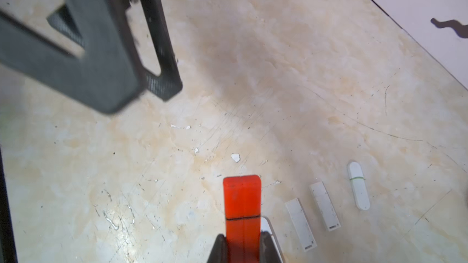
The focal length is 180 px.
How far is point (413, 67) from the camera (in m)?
0.35
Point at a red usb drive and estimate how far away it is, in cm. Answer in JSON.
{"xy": [241, 208], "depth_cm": 8.4}
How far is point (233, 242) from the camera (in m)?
0.09
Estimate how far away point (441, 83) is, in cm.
34.2
